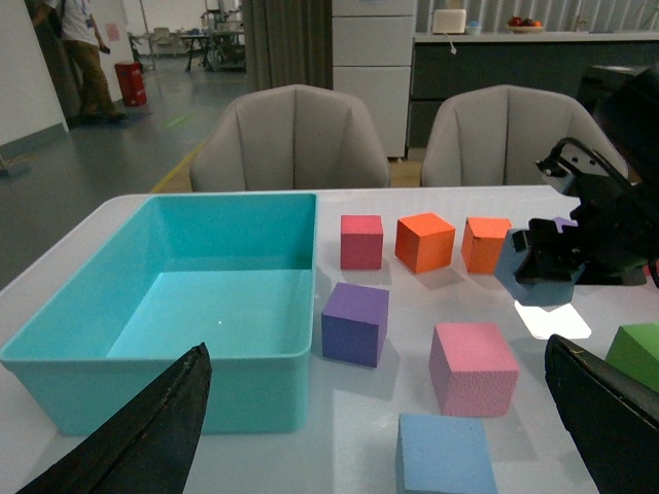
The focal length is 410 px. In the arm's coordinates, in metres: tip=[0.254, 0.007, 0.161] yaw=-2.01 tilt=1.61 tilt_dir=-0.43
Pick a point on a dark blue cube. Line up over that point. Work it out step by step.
Dark blue cube: at (543, 294)
Spot straight below the gripper: below the picture
Gap right in the picture ≈ 0.201 m
Gap up in the picture ≈ 0.248 m
Picture right, in the arm's axes = (cos(yaw), sin(yaw)) = (cos(-2.01), sin(-2.01)) = (-0.425, -0.905)
Picture up, in the arm's axes = (-sin(yaw), cos(yaw)) = (0.905, -0.425)
Move = gap right × picture right + gap up × picture up = 0.201 × (-0.425, -0.905) + 0.248 × (0.905, -0.425) = (0.139, -0.287) m
Goal = tip + move = (0.254, 0.007) + (0.139, -0.287) = (0.393, -0.280) m
Distance to move = √(0.139² + (-0.287)²) = 0.319 m
Already lined up (within 0.02 m)? 0.319 ≥ 0.02, so no
